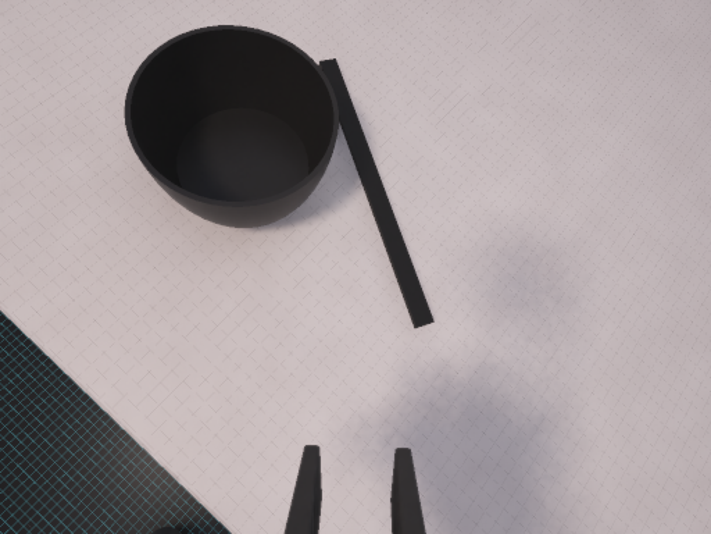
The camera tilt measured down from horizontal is 72°.
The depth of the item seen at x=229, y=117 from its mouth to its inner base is 0.056 metres.
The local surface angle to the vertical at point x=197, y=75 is 10°.
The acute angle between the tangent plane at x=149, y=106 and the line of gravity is 6°.
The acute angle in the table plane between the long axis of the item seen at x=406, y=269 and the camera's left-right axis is 71°.
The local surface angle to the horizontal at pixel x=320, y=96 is 86°.
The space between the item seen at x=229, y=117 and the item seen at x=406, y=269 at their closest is 0.025 metres.
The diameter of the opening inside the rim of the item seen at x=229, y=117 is 0.101 metres.
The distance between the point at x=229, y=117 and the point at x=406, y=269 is 0.151 metres.
